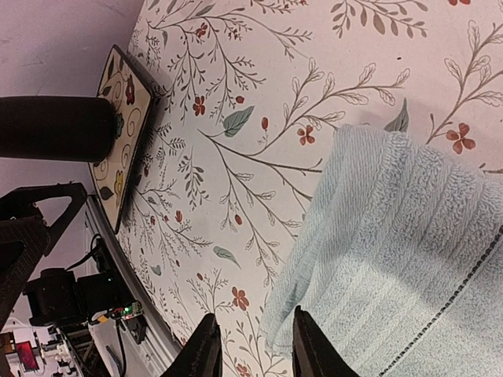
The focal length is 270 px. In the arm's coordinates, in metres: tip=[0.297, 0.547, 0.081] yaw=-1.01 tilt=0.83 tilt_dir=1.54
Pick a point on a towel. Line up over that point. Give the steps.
Towel: pixel (394, 266)
Spot straight below the gripper: (323, 282)
Offset right in the image ≈ 0.037 m
Offset up in the image ≈ 0.013 m
Image right, in the arm's axes = (cos(yaw), sin(yaw)) = (cos(-1.01), sin(-1.01)) = (0.532, -0.847)
Image up, in the arm's axes = (-sin(yaw), cos(yaw)) = (0.847, 0.532)
Move = offset right × image right + offset up × image up = 0.037 × (0.532, -0.847) + 0.013 × (0.847, 0.532) = (0.031, -0.024) m
Goal = tip + move = (0.297, 0.547) + (0.031, -0.024) = (0.328, 0.523) m
Length of the move = √(0.031² + (-0.024)²) = 0.039 m
Lined up before the move (within 0.02 m)? 0.039 ≥ 0.02, so no
